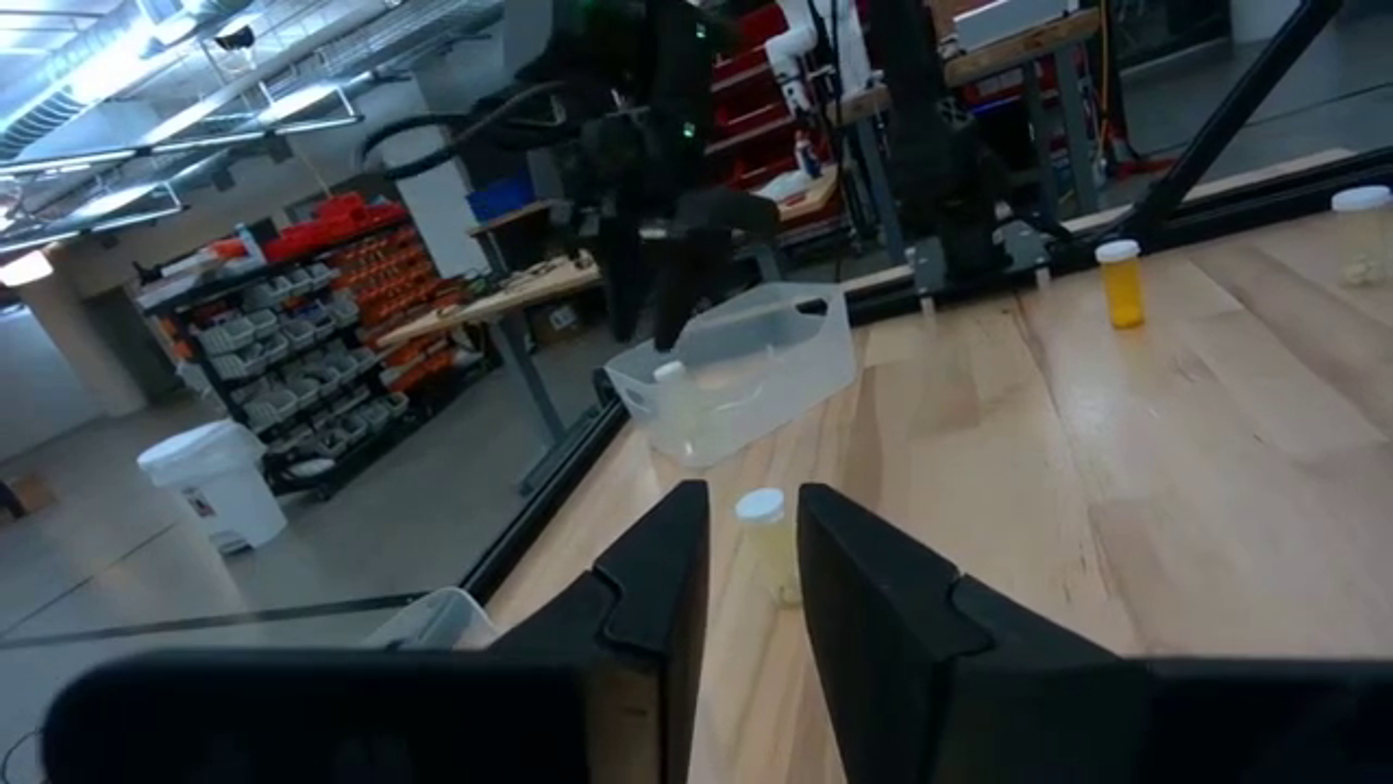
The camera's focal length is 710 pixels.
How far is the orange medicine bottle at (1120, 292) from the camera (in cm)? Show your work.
Actual size ~ 6.4 cm
Opposite edges: (1116, 240), (1124, 327)
Apparent size = sqrt((1124 - 1116)**2 + (327 - 240)**2) = 87 px
Depth = focal length * actual size / apparent size = 710 * 6.4 / 87 = 52.2 cm
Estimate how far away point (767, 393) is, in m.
0.57
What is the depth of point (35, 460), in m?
4.93
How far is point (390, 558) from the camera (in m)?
2.78
